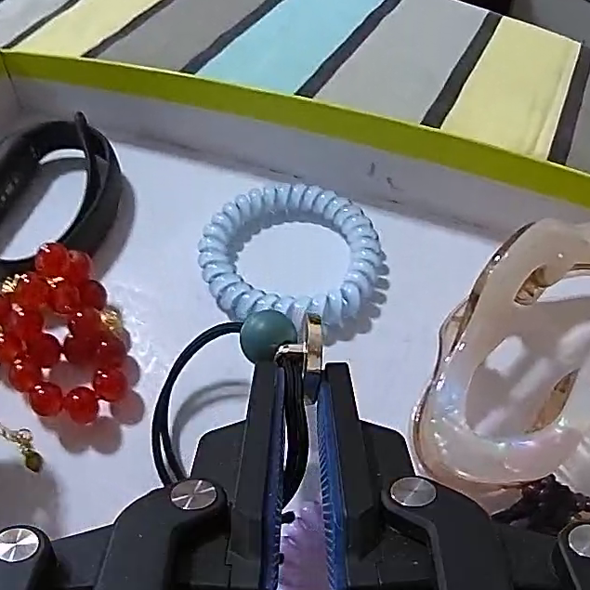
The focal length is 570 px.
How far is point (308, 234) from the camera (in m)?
0.182
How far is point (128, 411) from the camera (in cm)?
14.7
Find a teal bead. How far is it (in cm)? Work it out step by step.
Pixel: (265, 330)
Endpoints: (242, 351), (287, 316)
Span in pixels = √((287 − 242)² + (351 − 316)²) = 57 px
Real span ≈ 1.3 cm
Depth = focal length × real span ÷ span in pixels = 570 × 1.3 ÷ 57 = 13.0 cm
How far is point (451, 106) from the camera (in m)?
0.227
